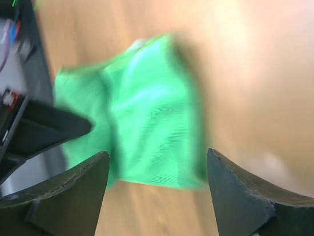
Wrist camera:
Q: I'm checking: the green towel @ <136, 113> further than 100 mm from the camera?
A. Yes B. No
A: A.
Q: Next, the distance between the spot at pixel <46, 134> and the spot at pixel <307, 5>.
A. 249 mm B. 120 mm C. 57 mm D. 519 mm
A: A.
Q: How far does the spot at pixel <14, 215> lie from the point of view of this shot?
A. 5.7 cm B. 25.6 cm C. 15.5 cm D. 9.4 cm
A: A.
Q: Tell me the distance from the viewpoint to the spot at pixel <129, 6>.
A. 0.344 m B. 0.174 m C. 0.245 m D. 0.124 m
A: C.
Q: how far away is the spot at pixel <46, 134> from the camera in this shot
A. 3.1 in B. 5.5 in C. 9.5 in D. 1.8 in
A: C.
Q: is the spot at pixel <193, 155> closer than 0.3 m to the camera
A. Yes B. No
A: A.
